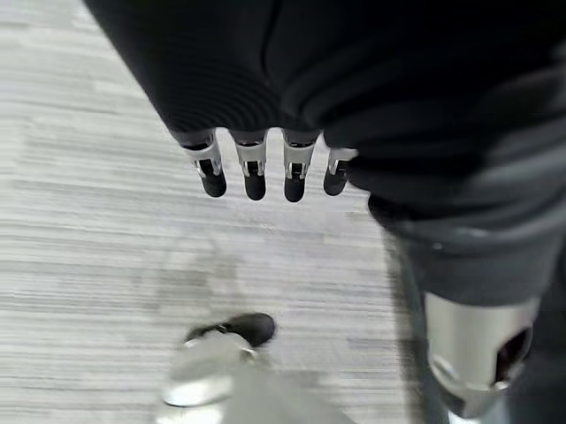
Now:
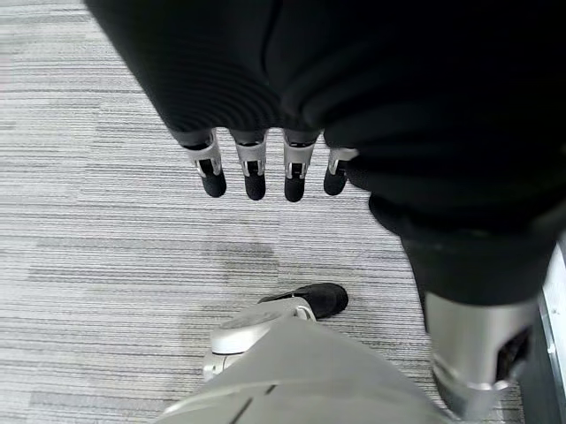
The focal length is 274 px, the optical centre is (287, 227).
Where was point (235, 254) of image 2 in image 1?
[168, 283]
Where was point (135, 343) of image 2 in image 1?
[51, 376]
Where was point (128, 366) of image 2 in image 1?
[42, 400]
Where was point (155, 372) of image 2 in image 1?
[71, 407]
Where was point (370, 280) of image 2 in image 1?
[299, 310]
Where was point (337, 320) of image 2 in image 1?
[264, 349]
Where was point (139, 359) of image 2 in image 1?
[54, 393]
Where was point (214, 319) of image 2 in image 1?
[139, 350]
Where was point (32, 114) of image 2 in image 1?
out of view
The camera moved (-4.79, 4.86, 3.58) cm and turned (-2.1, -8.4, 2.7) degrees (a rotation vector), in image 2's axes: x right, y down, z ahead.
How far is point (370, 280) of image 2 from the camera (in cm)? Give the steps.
In image 1: (299, 310)
Lens distortion: small
Corrected for the turn = (299, 310) rotated by (2.1, 8.4, -2.7) degrees = (343, 299)
Shift in x = 343 - 370 = -27 px
Pixels from centre = 343 - 287 = 56 px
Depth = (focal length · move right - pixels from centre · move ahead) / shift = (274 · (-4.79) - 56 · 3.58) / (-27) = (-1312.46 - 200.48) / (-27) = -1512.94 / (-27) = 56.0 cm
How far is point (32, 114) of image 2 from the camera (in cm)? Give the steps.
In image 1: out of view, so can't triangulate
Depth ≈ 70.8 cm
